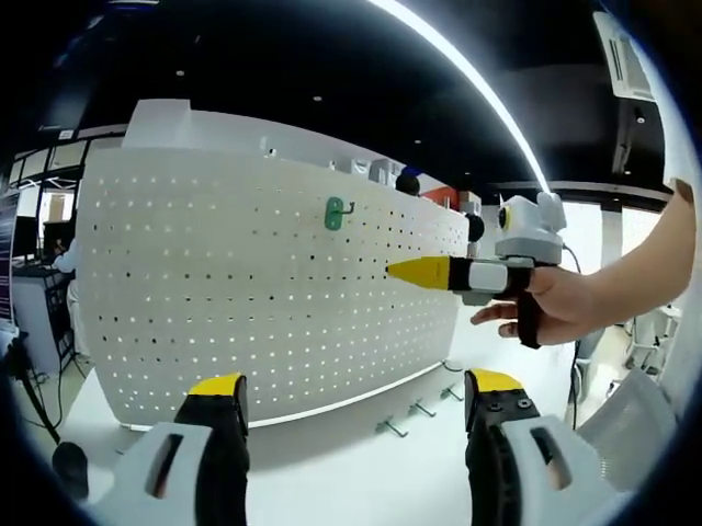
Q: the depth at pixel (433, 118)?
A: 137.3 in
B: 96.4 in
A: B
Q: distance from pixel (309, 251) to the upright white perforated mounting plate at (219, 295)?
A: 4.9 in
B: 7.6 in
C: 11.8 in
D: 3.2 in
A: A
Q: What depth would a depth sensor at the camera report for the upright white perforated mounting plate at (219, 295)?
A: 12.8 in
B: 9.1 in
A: B
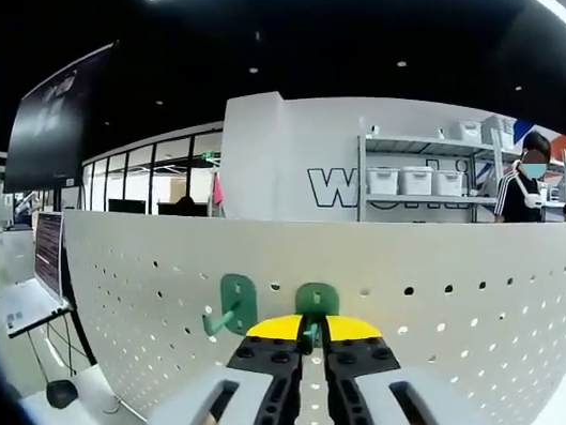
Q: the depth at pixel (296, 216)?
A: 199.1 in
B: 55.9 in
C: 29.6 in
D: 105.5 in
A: D
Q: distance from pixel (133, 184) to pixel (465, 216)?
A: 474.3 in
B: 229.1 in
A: B
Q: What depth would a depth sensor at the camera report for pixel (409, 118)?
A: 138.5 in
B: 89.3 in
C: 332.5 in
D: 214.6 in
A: B
